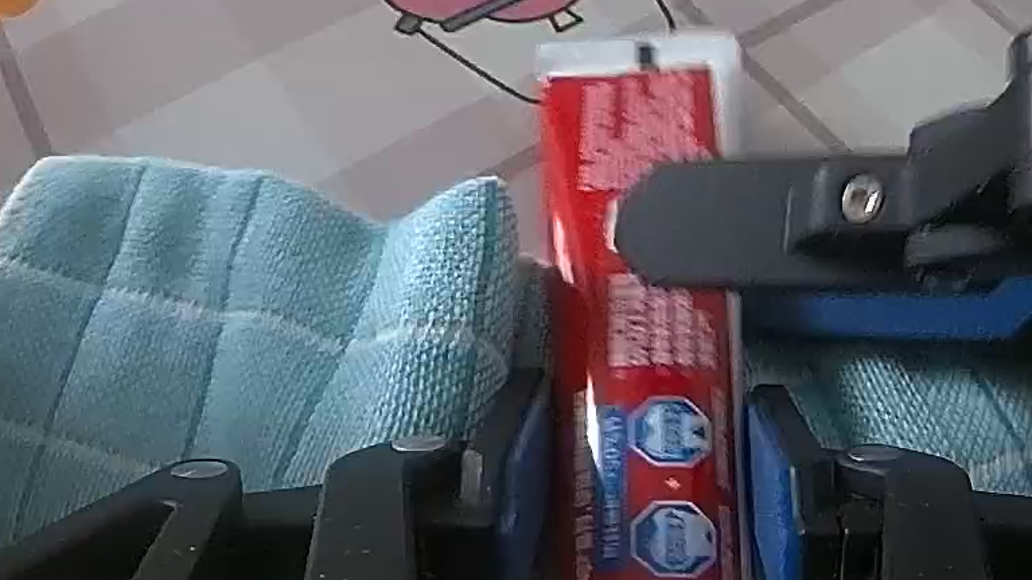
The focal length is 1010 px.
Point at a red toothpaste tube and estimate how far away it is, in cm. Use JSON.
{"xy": [645, 533], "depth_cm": 12.3}
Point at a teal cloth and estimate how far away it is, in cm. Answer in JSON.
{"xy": [159, 315], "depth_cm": 15.4}
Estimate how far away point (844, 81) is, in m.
0.225
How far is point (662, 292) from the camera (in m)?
0.140
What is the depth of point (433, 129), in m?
0.201
